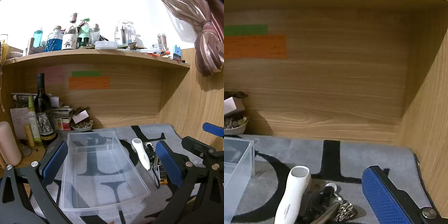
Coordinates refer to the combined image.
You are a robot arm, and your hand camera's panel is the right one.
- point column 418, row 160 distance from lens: 438 millimetres
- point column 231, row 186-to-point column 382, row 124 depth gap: 324 millimetres
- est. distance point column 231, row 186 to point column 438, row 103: 383 millimetres
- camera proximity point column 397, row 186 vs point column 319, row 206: point column 319, row 206
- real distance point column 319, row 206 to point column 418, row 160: 246 millimetres
